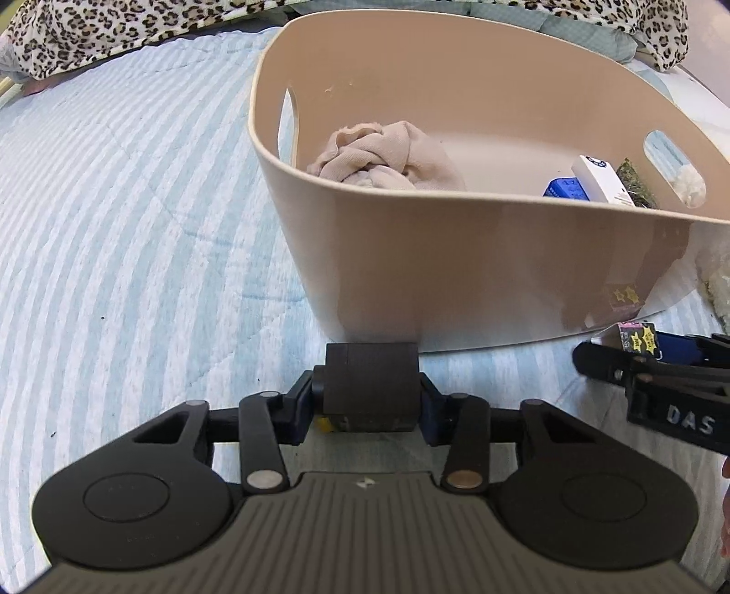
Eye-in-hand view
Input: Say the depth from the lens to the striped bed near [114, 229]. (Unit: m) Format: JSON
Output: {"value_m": 0.184}
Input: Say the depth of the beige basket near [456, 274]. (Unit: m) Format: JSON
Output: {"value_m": 0.093}
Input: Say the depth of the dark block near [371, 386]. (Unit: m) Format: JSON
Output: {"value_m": 0.121}
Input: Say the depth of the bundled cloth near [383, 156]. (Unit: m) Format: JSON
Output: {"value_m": 0.161}
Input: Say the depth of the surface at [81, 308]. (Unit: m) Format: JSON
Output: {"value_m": 0.155}
